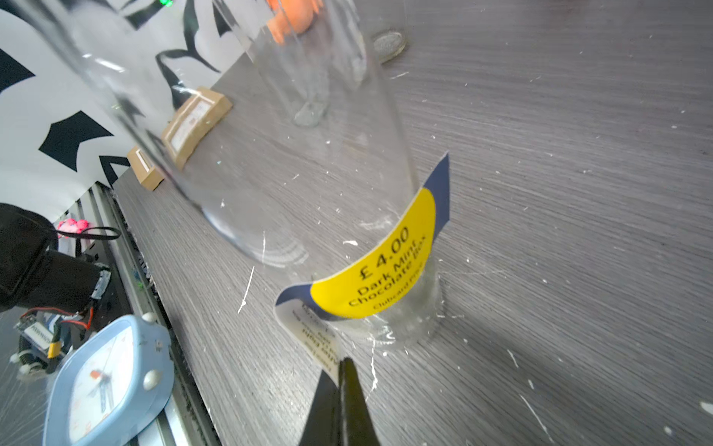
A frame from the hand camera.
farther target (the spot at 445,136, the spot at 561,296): The spot at 445,136.
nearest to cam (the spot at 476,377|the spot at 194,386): The spot at 476,377.
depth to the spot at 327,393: 7.4 cm.
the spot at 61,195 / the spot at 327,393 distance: 70.8 cm.
